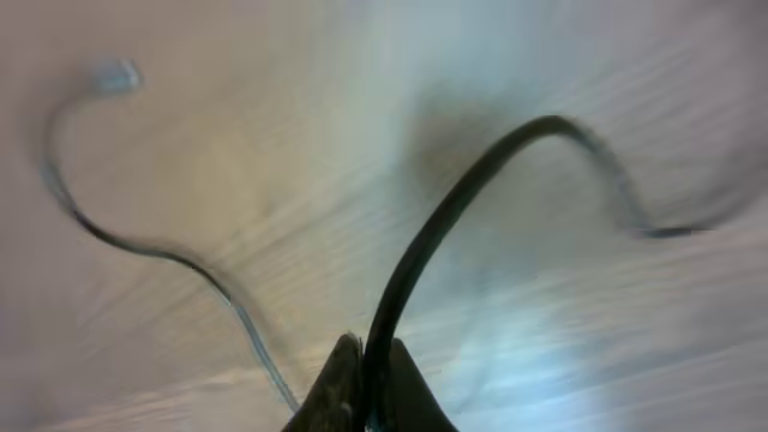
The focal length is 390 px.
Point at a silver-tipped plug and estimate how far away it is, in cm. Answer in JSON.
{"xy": [115, 72], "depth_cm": 29.4}
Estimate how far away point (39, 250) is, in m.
0.346
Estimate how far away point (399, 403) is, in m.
0.063
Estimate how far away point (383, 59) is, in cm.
25.4
